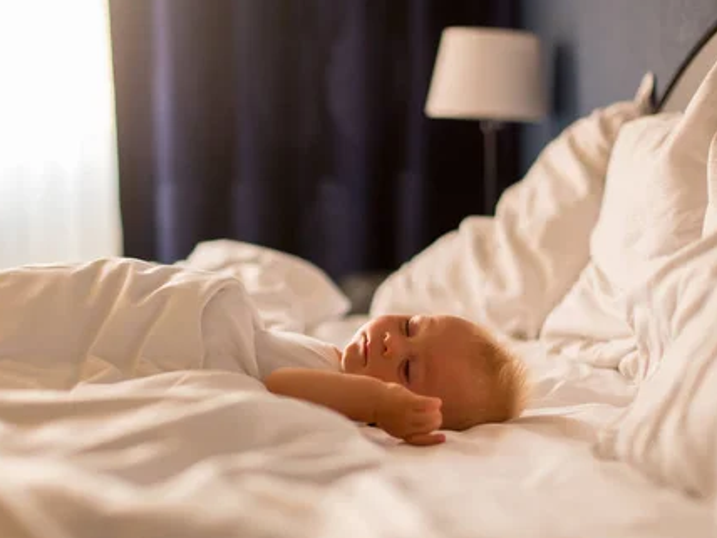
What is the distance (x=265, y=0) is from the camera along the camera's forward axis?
3.52 m

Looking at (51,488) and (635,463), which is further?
(635,463)

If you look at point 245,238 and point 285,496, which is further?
point 245,238

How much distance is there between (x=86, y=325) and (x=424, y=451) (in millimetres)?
501

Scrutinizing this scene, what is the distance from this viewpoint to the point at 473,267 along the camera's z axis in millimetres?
2348

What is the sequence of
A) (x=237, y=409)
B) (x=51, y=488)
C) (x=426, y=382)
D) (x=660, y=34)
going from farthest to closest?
(x=660, y=34) > (x=426, y=382) > (x=237, y=409) > (x=51, y=488)

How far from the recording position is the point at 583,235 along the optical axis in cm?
215

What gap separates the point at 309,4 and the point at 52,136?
1.08 m

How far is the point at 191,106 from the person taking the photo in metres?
3.49

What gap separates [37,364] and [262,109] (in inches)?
94.1

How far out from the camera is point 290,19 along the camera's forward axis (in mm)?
3537

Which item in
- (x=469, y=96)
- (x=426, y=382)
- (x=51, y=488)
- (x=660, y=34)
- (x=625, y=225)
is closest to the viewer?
(x=51, y=488)

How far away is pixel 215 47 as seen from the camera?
3506 mm

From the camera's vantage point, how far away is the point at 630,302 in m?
1.37

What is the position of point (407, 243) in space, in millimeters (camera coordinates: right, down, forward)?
(187, -95, 3612)

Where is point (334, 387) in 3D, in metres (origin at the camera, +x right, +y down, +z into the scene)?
(-0.03, 0.16, 1.30)

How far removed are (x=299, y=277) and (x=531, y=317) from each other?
699 mm

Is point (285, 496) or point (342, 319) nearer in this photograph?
point (285, 496)

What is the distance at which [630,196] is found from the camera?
1813mm

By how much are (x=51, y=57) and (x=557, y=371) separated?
249cm

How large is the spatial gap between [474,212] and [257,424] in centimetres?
278

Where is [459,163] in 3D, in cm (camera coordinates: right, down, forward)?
(39, -41, 370)

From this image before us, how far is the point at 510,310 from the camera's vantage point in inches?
84.8
